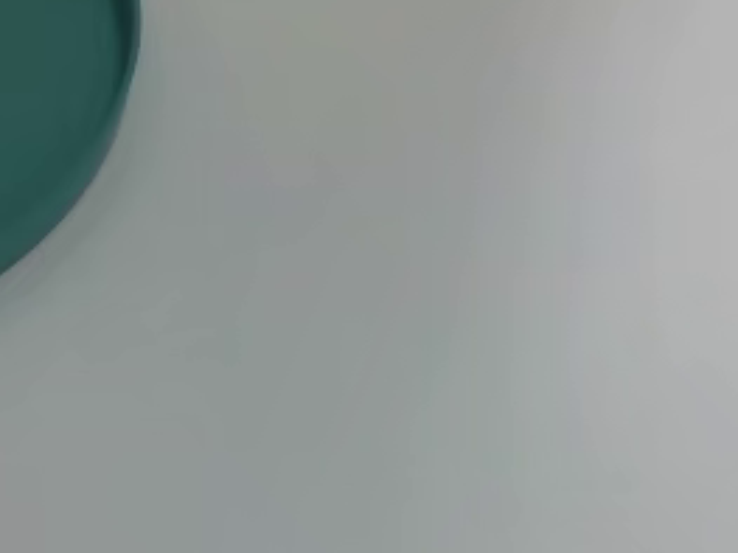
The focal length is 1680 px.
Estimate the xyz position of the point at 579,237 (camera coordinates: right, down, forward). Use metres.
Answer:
(0.056, -0.010, 0.450)

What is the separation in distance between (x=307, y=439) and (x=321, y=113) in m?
0.117

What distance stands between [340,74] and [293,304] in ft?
0.296

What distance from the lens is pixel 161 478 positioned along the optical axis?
0.404 meters

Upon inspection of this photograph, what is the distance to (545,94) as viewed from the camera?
489 mm

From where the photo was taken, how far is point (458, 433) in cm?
40.8

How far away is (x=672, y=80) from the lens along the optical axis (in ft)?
1.605

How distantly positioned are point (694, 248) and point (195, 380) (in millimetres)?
135

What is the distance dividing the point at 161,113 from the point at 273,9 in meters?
0.054

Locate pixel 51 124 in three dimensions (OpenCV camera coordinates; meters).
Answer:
(-0.089, -0.042, 0.484)

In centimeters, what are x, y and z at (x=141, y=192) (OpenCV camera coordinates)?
(-6.3, -2.3, 47.1)

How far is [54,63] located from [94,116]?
0.026m

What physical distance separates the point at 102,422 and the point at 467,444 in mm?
90

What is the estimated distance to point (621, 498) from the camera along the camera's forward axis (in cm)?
39.1

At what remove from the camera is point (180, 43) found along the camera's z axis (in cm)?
51.3

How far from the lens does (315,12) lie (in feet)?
1.703

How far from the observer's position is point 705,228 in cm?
44.9

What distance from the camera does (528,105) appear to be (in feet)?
1.594
